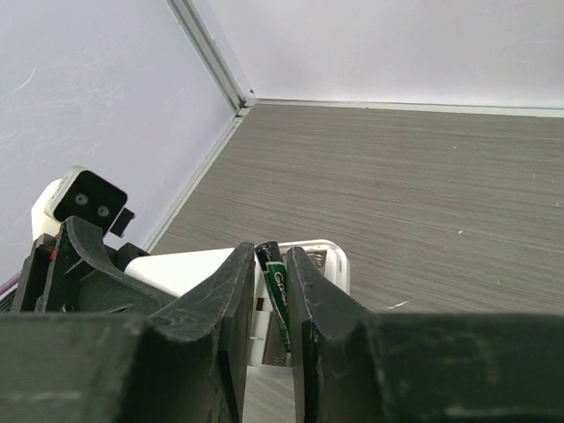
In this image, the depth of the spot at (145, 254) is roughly 26.6 cm.
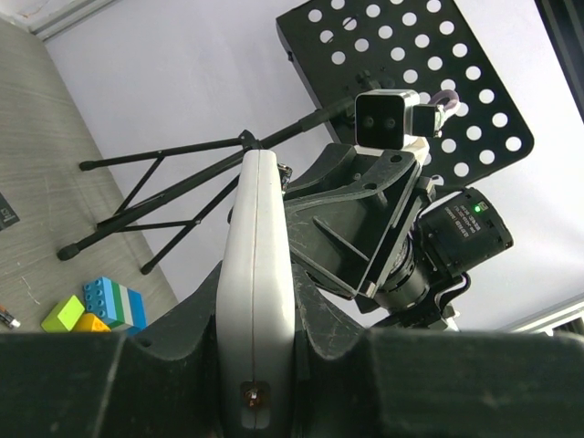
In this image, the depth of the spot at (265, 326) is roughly 8.3 cm.
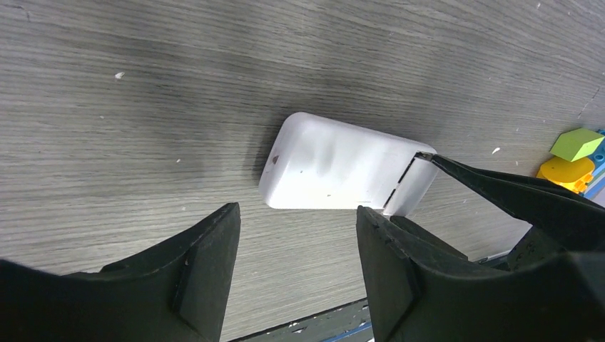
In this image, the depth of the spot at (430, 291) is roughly 6.3 cm.
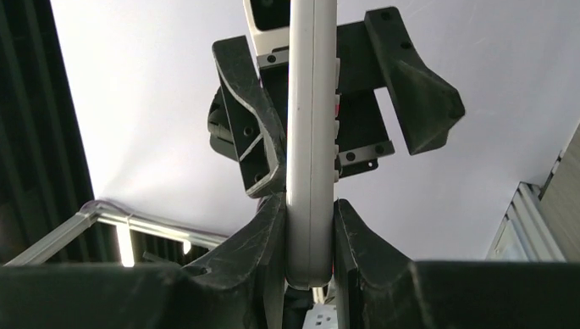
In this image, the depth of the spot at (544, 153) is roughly 60.0 cm.
